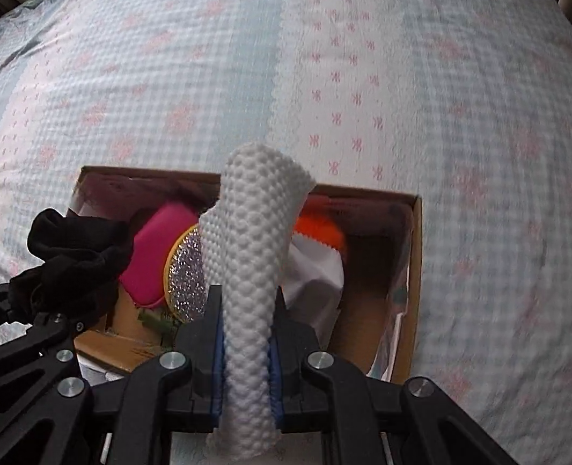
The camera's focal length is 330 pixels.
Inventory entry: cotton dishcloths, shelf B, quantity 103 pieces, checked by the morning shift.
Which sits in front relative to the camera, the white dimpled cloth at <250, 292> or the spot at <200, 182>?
white dimpled cloth at <250, 292>
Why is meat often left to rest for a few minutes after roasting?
Resting lets the juices settle back into the meat, so less runs out when it is carved.
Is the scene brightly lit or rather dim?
It is rather dim, with muted colours.
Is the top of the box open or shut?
The box is open, so the things inside can be seen.
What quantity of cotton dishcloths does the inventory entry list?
103 pieces
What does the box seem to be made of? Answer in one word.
Cardboard
